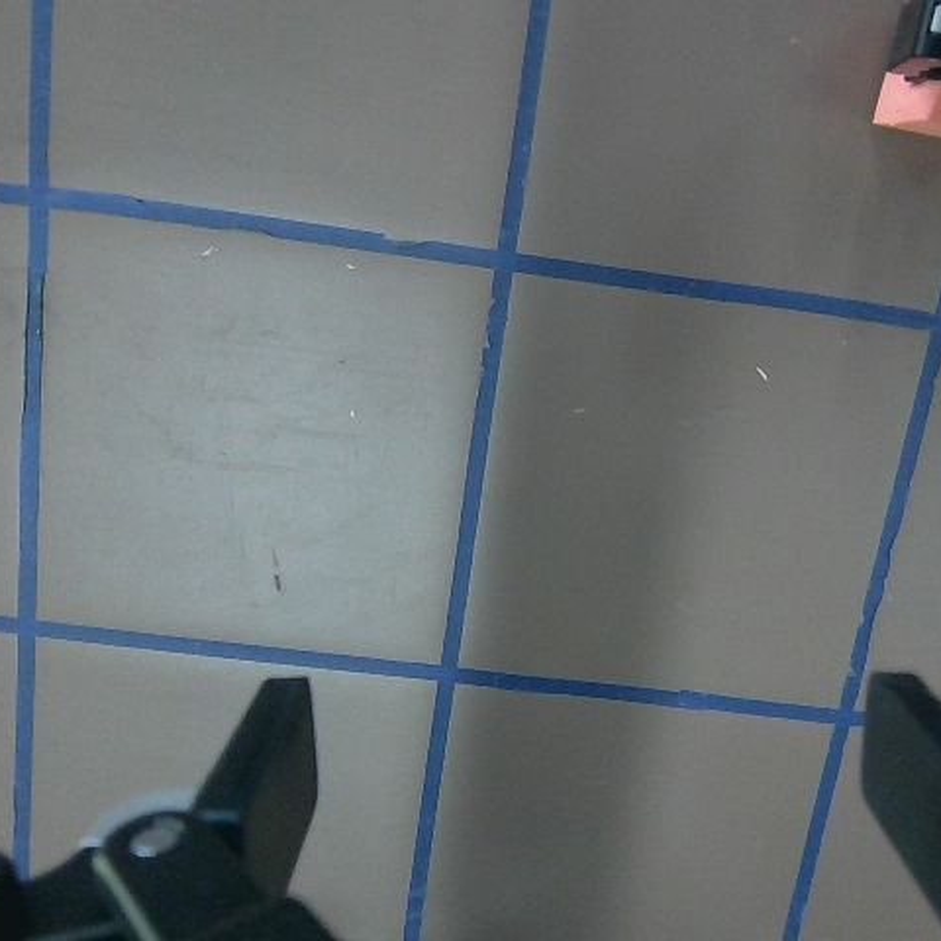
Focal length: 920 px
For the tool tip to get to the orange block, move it 17 centimeters right, 15 centimeters up and 30 centimeters forward.
